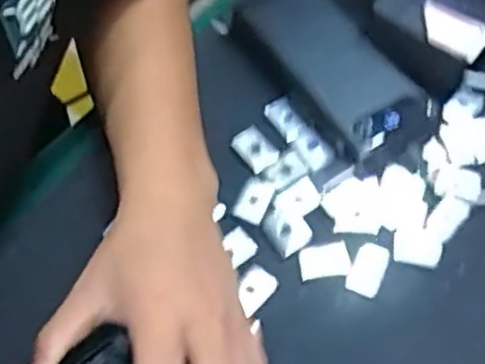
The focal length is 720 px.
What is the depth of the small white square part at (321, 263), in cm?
43.1
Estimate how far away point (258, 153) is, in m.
0.47
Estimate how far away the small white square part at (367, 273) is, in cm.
43.2
